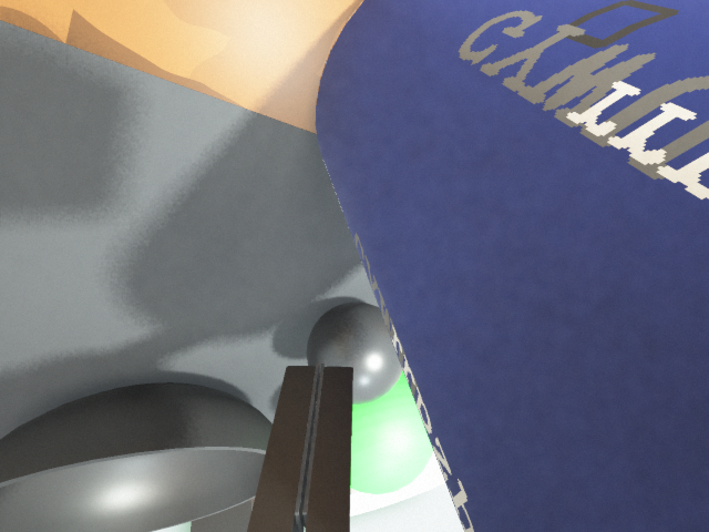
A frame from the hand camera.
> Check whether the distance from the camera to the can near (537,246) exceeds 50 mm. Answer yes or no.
no
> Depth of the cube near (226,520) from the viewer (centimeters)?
~31.9 cm
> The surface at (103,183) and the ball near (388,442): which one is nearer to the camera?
the surface at (103,183)
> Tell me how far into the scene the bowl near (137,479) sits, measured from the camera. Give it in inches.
~7.7 in
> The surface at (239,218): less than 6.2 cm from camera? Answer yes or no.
no
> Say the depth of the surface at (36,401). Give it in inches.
~5.7 in
